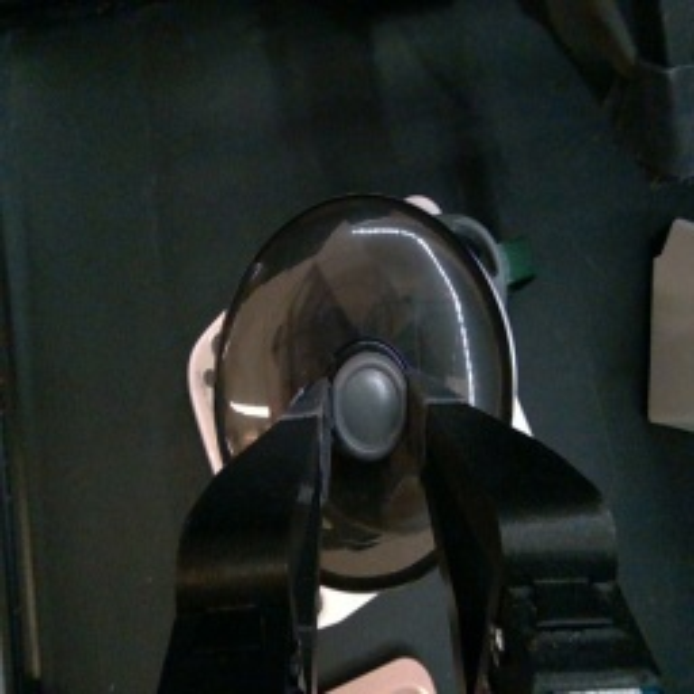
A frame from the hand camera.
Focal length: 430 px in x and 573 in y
Tell me which of pixel (158, 253) and pixel (532, 82) is more distant from the lens. -> pixel (532, 82)
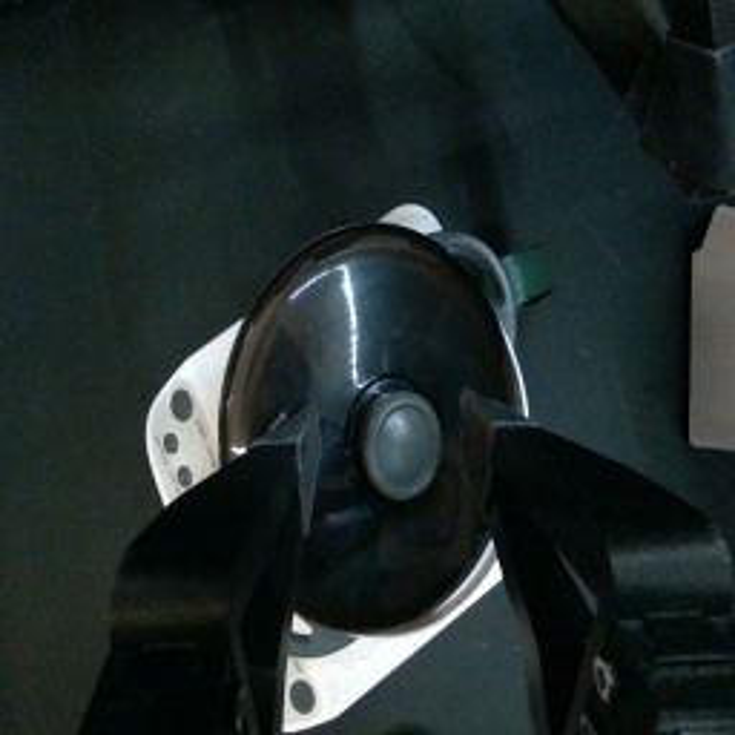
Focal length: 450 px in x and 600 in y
Tell me which of pixel (199, 406) and pixel (581, 216) is more distant from the lens. -> pixel (581, 216)
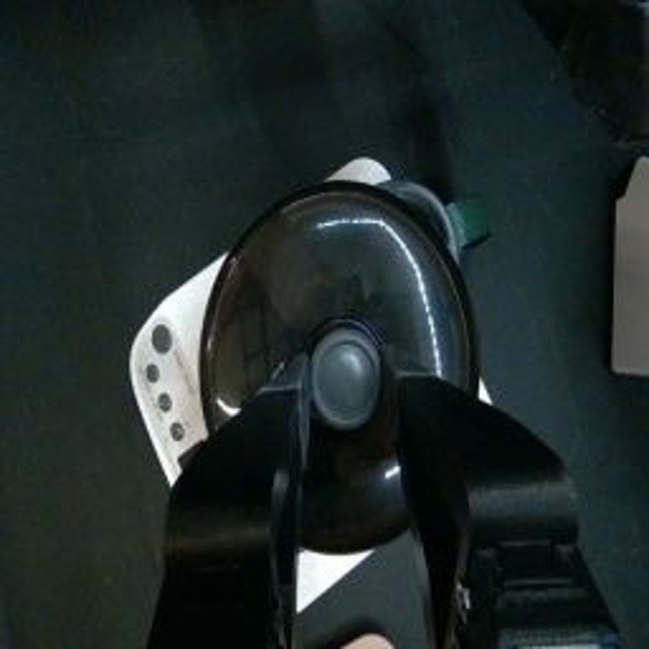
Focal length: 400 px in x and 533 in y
Tell me which of pixel (275, 409) and pixel (135, 237) is more distant from the lens. -> pixel (135, 237)
